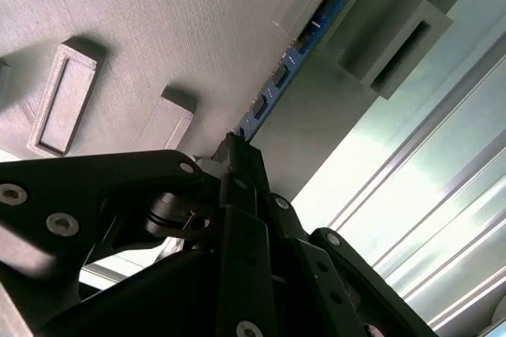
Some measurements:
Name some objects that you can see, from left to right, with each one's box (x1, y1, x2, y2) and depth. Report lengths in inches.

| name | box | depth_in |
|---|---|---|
| gray rectangular plastic block | [28, 38, 105, 157] | 6.2 |
| gray rectangular plastic block | [139, 87, 196, 150] | 6.6 |

